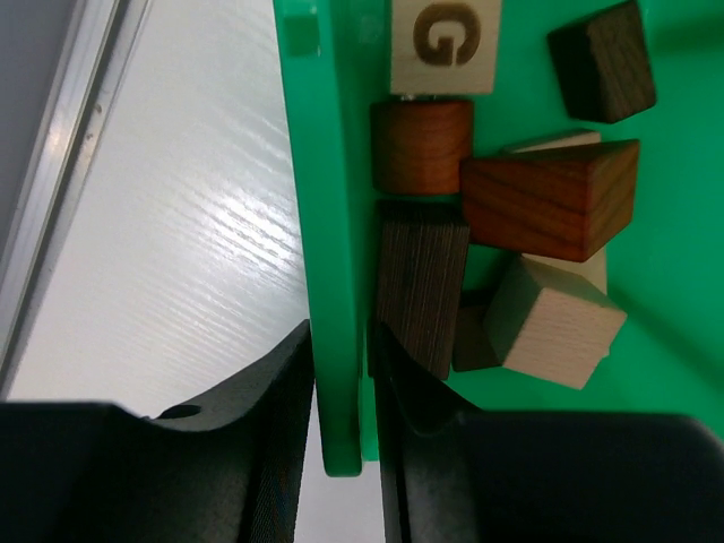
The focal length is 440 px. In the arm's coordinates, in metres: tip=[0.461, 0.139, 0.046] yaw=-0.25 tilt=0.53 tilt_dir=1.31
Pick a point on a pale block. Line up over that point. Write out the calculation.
Pale block: at (445, 45)
Spot straight below the gripper: (342, 326)
Error right in the picture ≈ 0.030 m
Error up in the picture ≈ 0.087 m
Picture right, in the arm's axes = (cos(yaw), sin(yaw)) = (cos(-0.25), sin(-0.25)) = (0.969, -0.247)
Picture up, in the arm's axes = (-sin(yaw), cos(yaw)) = (0.247, 0.969)
Move = error right * picture right + error up * picture up = 0.030 * (0.969, -0.247) + 0.087 * (0.247, 0.969) = (0.051, 0.077) m
New position = tip + move = (0.461, 0.139) + (0.051, 0.077) = (0.512, 0.216) m
Length of the move = sqrt(0.051^2 + 0.077^2) = 0.092 m
Lined up already (within 0.02 m)? 0.092 >= 0.02, so no
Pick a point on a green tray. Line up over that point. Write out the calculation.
Green tray: at (322, 136)
Spot straight below the gripper: (342, 326)
Error right in the picture ≈ -0.002 m
Error up in the picture ≈ 0.064 m
Picture right, in the arm's axes = (cos(yaw), sin(yaw)) = (cos(-0.25), sin(-0.25)) = (0.969, -0.247)
Picture up, in the arm's axes = (-sin(yaw), cos(yaw)) = (0.247, 0.969)
Move = error right * picture right + error up * picture up = -0.002 * (0.969, -0.247) + 0.064 * (0.247, 0.969) = (0.014, 0.063) m
New position = tip + move = (0.461, 0.139) + (0.014, 0.063) = (0.475, 0.202) m
Length of the move = sqrt(0.014^2 + 0.063^2) = 0.065 m
Lined up already (within 0.02 m)? 0.065 >= 0.02, so no
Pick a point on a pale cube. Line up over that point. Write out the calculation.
Pale cube: at (554, 322)
Spot straight below the gripper: (342, 326)
Error right in the picture ≈ 0.073 m
Error up in the picture ≈ 0.000 m
Picture right, in the arm's axes = (cos(yaw), sin(yaw)) = (cos(-0.25), sin(-0.25)) = (0.969, -0.247)
Picture up, in the arm's axes = (-sin(yaw), cos(yaw)) = (0.247, 0.969)
Move = error right * picture right + error up * picture up = 0.073 * (0.969, -0.247) + 0.000 * (0.247, 0.969) = (0.071, -0.018) m
New position = tip + move = (0.461, 0.139) + (0.071, -0.018) = (0.532, 0.121) m
Length of the move = sqrt(0.071^2 + (-0.018)^2) = 0.073 m
Lined up already (within 0.02 m)? 0.073 >= 0.02, so no
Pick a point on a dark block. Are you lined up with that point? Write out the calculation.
Dark block: at (421, 289)
Spot straight below the gripper: (342, 326)
Error right in the picture ≈ 0.027 m
Error up in the picture ≈ 0.010 m
Picture right, in the arm's axes = (cos(yaw), sin(yaw)) = (cos(-0.25), sin(-0.25)) = (0.969, -0.247)
Picture up, in the arm's axes = (-sin(yaw), cos(yaw)) = (0.247, 0.969)
Move = error right * picture right + error up * picture up = 0.027 * (0.969, -0.247) + 0.010 * (0.247, 0.969) = (0.029, 0.003) m
New position = tip + move = (0.461, 0.139) + (0.029, 0.003) = (0.490, 0.142) m
Length of the move = sqrt(0.029^2 + 0.003^2) = 0.029 m
Lined up (within 0.02 m)? 0.029 >= 0.02, so no
